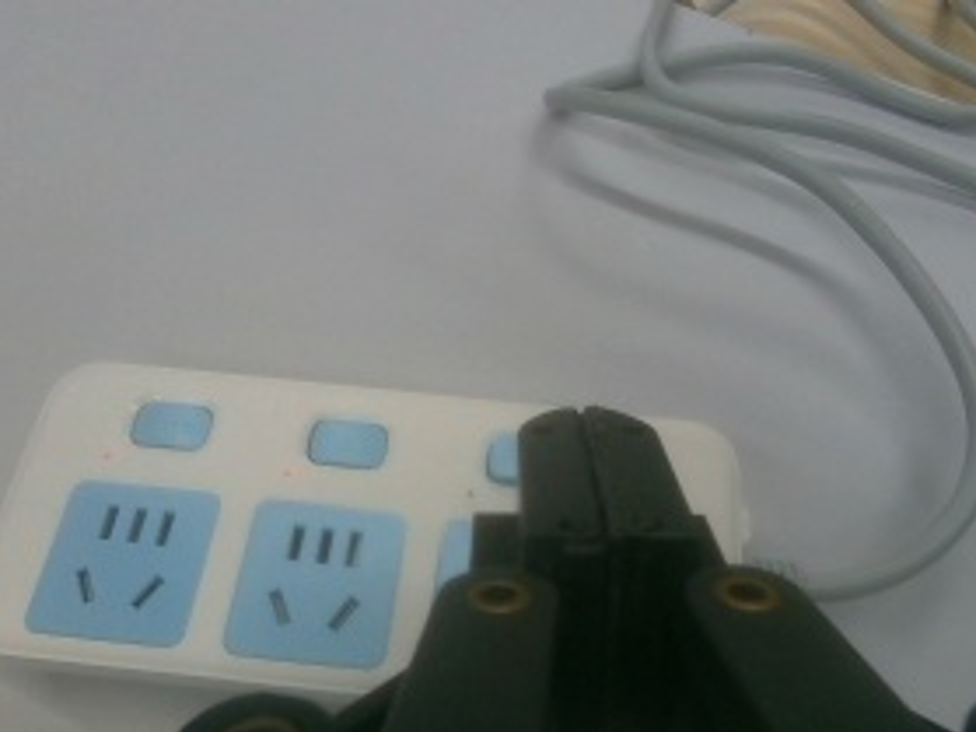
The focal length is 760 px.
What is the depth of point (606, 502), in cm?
9.0
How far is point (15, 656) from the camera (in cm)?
15.5
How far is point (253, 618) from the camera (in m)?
0.158
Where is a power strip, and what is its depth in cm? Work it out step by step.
Pixel: (232, 534)
Endpoints: (239, 679), (269, 379)
Apparent size = sqrt((269 - 239)^2 + (679 - 379)^2) = 301 px
Actual size: about 6.9 cm
Distance from the camera = focal length * actual size / apparent size = 760 * 6.9 / 301 = 17.4 cm
